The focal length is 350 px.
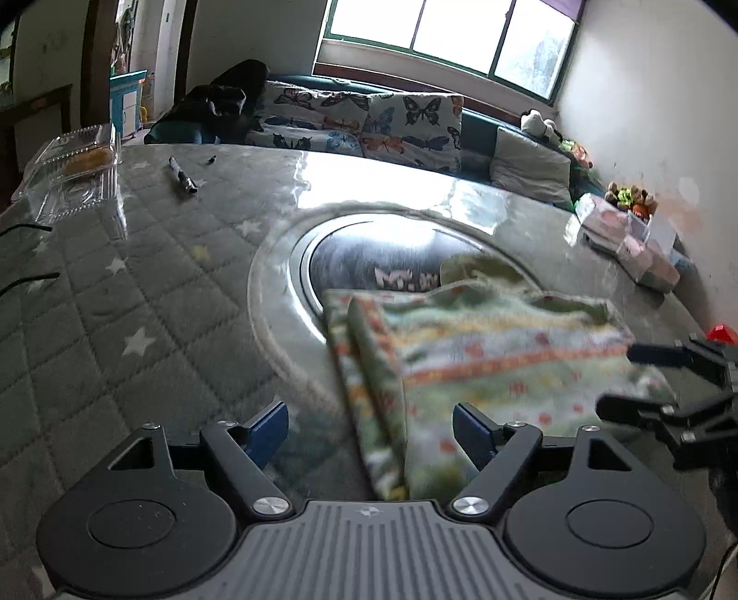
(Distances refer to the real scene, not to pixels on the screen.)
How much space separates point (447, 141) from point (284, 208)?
166.0 cm

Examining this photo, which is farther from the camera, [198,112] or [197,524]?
[198,112]

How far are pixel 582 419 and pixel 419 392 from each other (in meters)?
0.113

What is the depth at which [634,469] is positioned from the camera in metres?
0.061

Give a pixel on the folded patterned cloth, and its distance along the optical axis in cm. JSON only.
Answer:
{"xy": [485, 369], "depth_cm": 20.2}

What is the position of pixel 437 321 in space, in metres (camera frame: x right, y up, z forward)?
(0.044, 0.000, 0.229)

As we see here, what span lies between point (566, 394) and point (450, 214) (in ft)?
0.987

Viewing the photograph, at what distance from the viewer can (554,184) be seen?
69.22 inches

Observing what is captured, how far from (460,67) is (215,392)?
8.678ft

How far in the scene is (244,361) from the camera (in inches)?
7.59

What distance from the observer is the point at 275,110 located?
1.417 meters

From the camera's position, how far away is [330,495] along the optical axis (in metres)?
0.147

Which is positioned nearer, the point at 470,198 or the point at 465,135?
the point at 470,198

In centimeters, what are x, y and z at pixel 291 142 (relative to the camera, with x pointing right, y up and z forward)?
(-37.4, 82.9, 140.0)

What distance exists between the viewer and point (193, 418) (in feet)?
0.517

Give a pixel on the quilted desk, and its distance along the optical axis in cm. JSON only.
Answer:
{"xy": [116, 300], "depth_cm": 19.7}

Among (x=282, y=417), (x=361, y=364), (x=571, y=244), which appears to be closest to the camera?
(x=282, y=417)

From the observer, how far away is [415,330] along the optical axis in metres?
0.219

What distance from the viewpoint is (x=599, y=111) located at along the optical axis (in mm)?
1670
